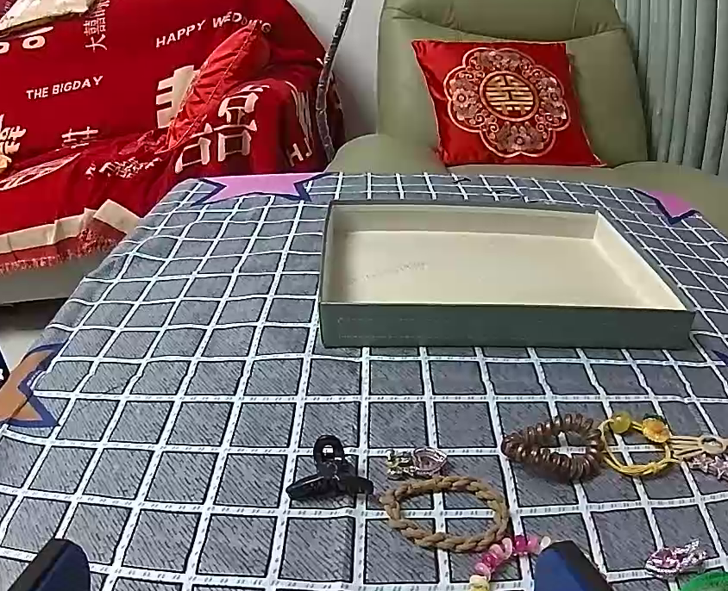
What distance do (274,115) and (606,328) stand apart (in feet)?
2.837

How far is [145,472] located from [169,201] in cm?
47.3

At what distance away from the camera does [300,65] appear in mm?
1554

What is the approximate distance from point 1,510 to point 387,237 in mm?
413

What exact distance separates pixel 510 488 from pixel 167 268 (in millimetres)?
371

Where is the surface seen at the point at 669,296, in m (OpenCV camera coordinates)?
(0.255, -0.009, 0.393)

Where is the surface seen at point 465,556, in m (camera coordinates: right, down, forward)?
(0.050, 0.118, 0.222)

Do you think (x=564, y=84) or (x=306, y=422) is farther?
(x=564, y=84)

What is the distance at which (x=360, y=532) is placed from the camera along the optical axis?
234 mm

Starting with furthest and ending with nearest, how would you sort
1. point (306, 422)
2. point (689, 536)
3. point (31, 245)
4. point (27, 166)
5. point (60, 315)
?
1. point (27, 166)
2. point (31, 245)
3. point (60, 315)
4. point (306, 422)
5. point (689, 536)

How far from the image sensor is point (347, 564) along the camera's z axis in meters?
0.217

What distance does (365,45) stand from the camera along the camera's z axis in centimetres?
171.5

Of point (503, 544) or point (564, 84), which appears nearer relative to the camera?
point (503, 544)

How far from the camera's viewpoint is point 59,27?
57.88 inches

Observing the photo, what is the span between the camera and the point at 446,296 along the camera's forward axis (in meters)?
0.421

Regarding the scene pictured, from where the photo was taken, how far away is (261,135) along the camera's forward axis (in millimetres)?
1047

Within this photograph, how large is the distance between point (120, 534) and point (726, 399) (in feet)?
1.327

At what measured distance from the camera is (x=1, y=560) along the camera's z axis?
0.202 metres

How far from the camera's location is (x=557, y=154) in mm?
1185

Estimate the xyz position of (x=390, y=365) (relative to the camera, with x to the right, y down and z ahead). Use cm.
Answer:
(1.7, 4.6, 34.8)

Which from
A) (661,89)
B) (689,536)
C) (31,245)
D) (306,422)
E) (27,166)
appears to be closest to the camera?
(689,536)

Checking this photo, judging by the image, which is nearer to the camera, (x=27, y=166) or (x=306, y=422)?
(x=306, y=422)

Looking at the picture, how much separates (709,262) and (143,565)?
0.628 metres
